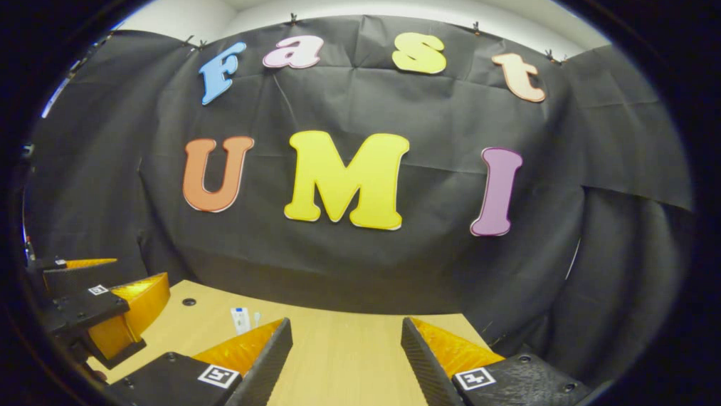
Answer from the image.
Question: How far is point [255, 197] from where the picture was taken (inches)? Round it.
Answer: 27 inches

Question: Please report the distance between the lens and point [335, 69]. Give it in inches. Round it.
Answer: 27 inches

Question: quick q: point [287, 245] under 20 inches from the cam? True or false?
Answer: False

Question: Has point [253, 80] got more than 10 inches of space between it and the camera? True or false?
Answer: True

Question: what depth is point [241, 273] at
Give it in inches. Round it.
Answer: 27 inches

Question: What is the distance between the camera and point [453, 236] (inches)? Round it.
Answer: 25 inches

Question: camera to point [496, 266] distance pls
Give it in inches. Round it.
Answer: 25 inches

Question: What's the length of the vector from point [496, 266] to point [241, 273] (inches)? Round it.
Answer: 34 inches

